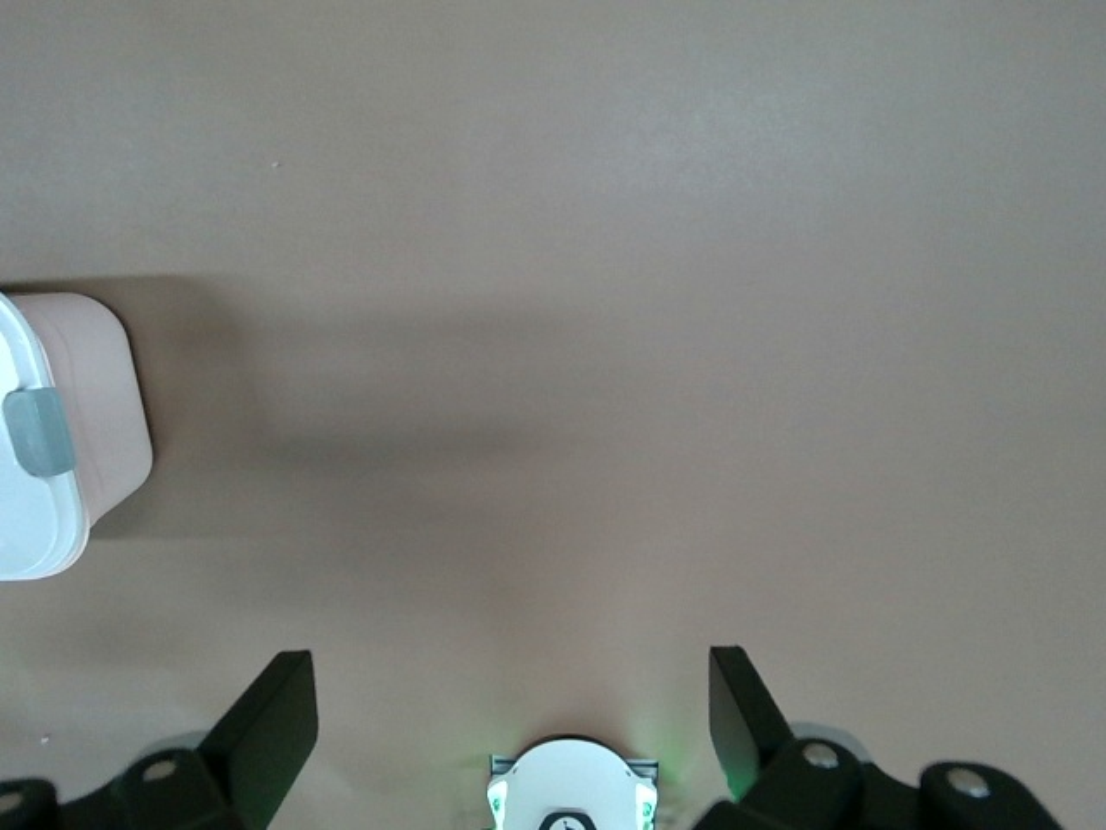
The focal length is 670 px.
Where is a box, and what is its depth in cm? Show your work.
Position in the image: (87, 398)
Endpoints: (76, 294), (76, 559)
Span in the image = 559 - 294 = 265 px
Physical span ≈ 22.3 cm
Distance = focal length · physical span / span in the image = 670 · 22.3 / 265 = 56.4 cm
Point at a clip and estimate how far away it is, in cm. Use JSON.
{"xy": [35, 434], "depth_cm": 47.8}
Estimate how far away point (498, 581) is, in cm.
67.5
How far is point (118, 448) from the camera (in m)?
0.578
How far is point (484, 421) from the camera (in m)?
0.624
